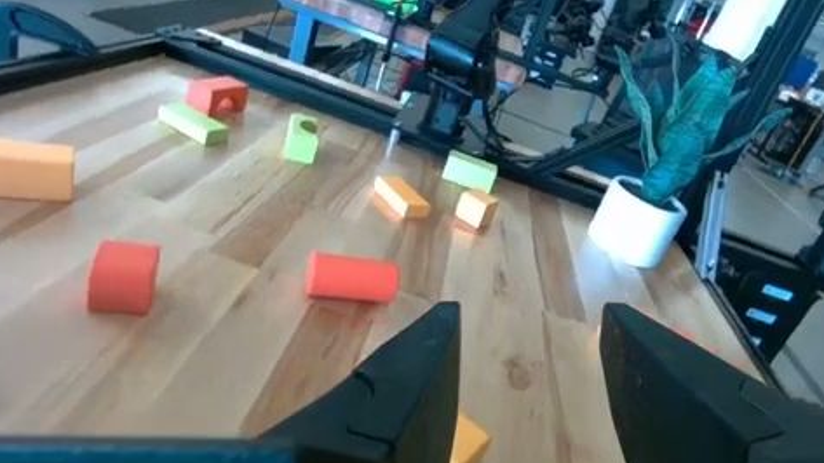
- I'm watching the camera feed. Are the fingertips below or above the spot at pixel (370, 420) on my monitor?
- The fingertips appear above the spot at pixel (370, 420) in the image.
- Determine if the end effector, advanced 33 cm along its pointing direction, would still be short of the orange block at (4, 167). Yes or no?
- No
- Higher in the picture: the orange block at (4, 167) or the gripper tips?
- In the picture, the orange block at (4, 167) appears higher than the gripper tips.
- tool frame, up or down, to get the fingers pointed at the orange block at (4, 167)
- Move down.
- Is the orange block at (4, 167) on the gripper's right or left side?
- The orange block at (4, 167)? left.
